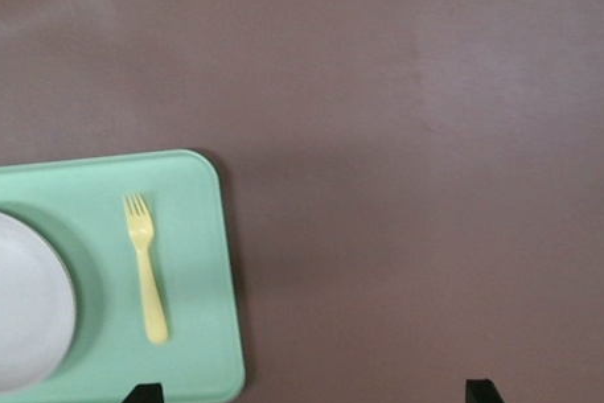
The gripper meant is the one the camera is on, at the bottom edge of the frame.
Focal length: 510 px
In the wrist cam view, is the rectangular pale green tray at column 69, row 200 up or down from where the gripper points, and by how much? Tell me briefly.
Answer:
Roughly 0.020 m up.
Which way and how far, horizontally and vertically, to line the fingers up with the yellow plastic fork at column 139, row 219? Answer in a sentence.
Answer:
The offset is 0.197 m left and 0.001 m up.
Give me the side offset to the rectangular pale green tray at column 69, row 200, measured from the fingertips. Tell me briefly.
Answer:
Looks like 0.270 m left.
